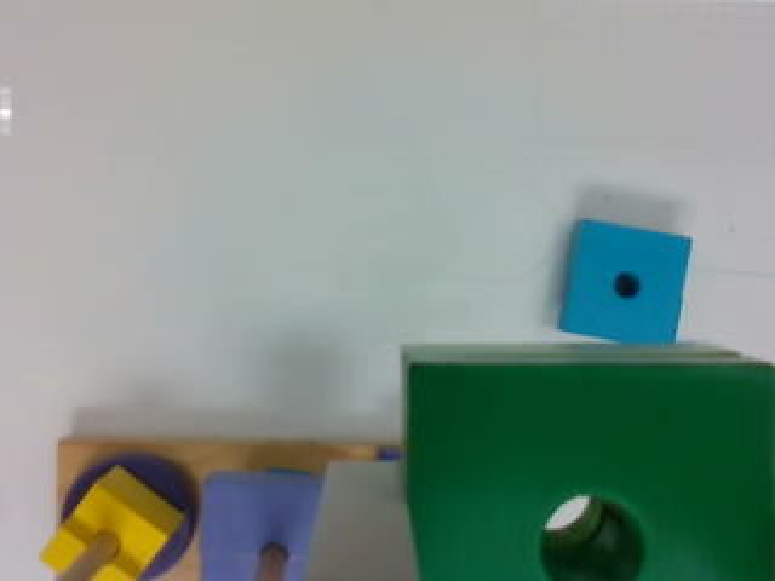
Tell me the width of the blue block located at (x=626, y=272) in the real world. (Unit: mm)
Around 70 mm.
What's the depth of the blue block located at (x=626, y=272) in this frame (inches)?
Around 18.1 in.
